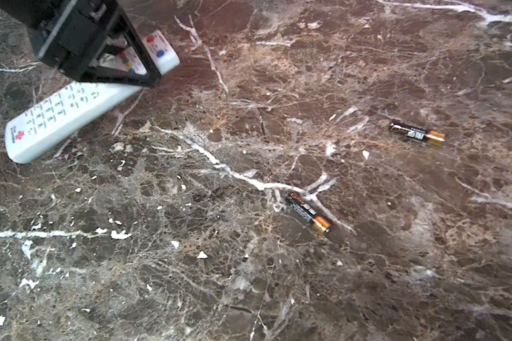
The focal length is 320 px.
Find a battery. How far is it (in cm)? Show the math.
Pixel: (306, 212)
Opposite edges: (287, 195), (328, 231)
Size in the image = sqrt((328 - 287)^2 + (231 - 195)^2) = 55 px
Physical size ≈ 4.3 cm
Distance = focal length * physical size / size in the image = 320 * 4.3 / 55 = 25.0 cm
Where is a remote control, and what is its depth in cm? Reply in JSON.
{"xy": [80, 101], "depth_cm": 30.7}
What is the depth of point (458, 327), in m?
0.209
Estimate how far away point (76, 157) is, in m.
0.359
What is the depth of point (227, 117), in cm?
33.5
